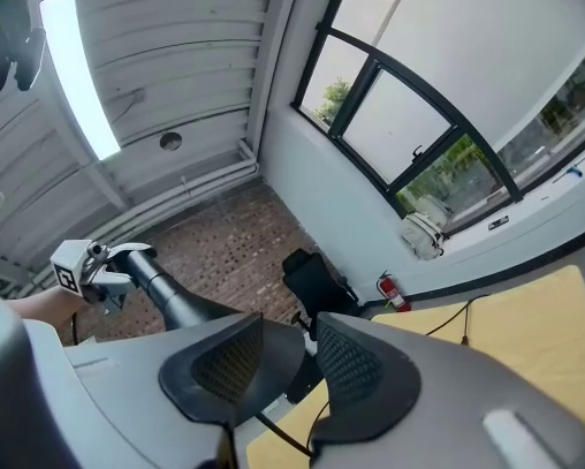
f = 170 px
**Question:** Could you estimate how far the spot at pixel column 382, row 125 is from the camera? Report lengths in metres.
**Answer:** 1.262 metres

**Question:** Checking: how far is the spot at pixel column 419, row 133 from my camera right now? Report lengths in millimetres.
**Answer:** 1074 millimetres

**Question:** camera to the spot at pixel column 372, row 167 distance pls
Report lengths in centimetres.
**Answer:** 155.6 centimetres

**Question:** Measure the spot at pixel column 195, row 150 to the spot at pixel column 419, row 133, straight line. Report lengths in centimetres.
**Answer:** 237.0 centimetres

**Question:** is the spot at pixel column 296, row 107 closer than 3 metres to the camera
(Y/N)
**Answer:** Y

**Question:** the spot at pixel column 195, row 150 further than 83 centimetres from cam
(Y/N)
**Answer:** Y

